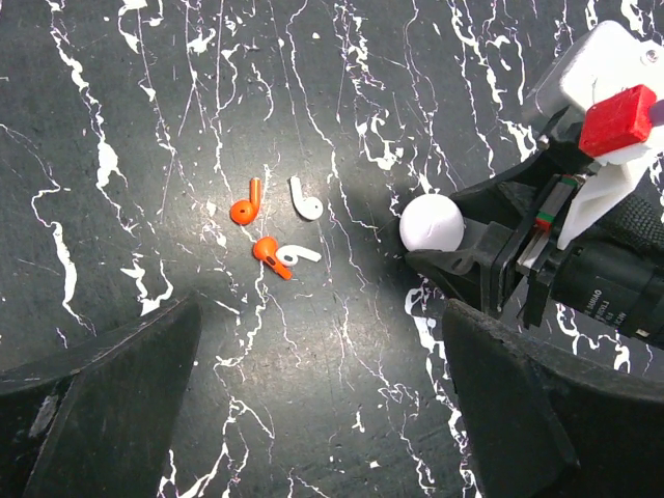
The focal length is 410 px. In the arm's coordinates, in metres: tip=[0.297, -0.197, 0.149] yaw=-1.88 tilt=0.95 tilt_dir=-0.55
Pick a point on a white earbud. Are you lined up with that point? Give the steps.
White earbud: pixel (309, 208)
Spot straight below the gripper: (261, 287)
Gap right in the picture ≈ 0.032 m
Gap up in the picture ≈ 0.054 m
Picture right, in the arm's axes = (cos(yaw), sin(yaw)) = (cos(-1.88), sin(-1.88)) = (-0.304, -0.953)
Picture up, in the arm's axes = (-sin(yaw), cos(yaw)) = (0.953, -0.304)
Move = gap right × picture right + gap up × picture up = 0.032 × (-0.304, -0.953) + 0.054 × (0.953, -0.304) = (0.042, -0.047) m
Goal = tip + move = (0.297, -0.197) + (0.042, -0.047) = (0.339, -0.244) m
Length of the move = √(0.042² + (-0.047)²) = 0.063 m
Lined up (within 0.02 m)? 0.063 ≥ 0.02, so no
